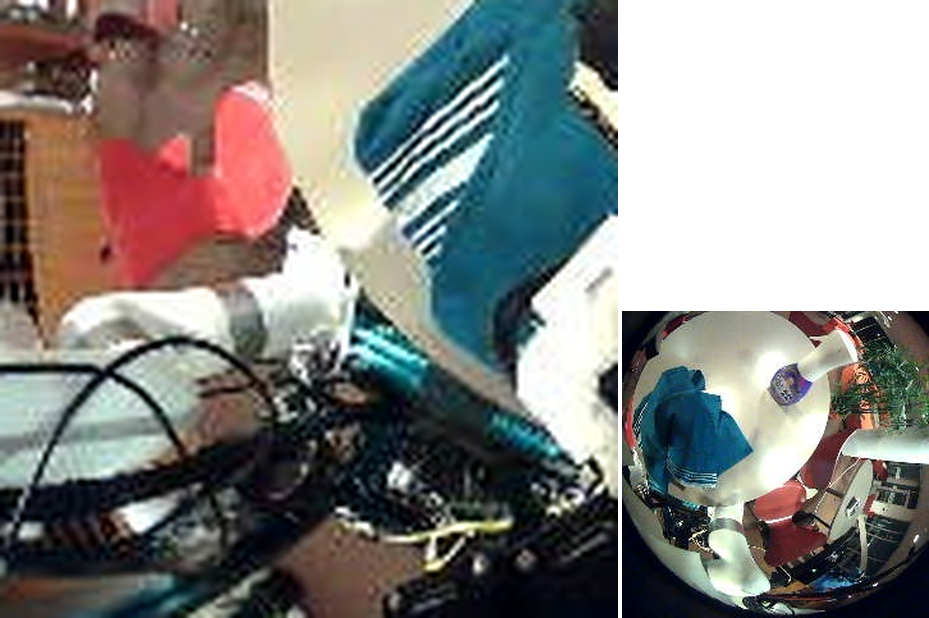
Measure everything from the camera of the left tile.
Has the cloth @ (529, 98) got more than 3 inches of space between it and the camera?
Yep.
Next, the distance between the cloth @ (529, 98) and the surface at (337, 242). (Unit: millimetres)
282 millimetres.
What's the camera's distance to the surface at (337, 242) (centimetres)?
39.1 centimetres.
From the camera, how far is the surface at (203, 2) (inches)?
73.1 inches.
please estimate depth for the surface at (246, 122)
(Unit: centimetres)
105.0 centimetres.
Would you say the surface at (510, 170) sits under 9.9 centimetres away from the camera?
Nope.
